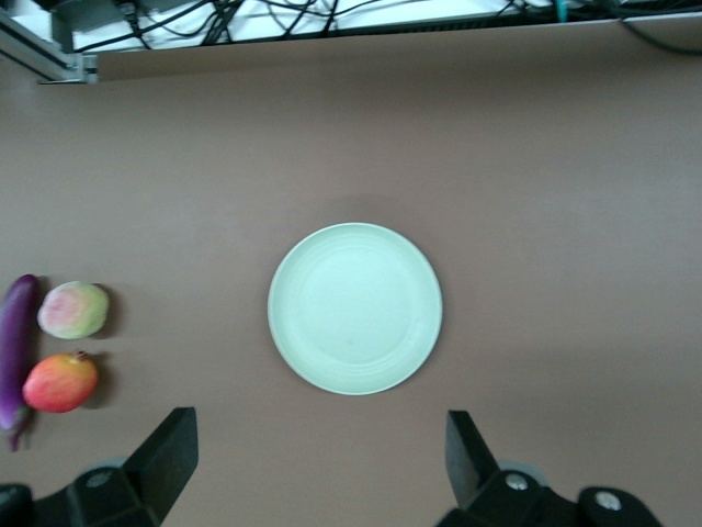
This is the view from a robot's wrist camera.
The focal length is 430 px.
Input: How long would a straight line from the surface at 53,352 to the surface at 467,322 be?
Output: 59.6 centimetres.
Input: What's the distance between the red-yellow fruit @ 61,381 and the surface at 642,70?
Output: 87.6 centimetres.
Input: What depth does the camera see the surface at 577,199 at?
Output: 56.5 centimetres.
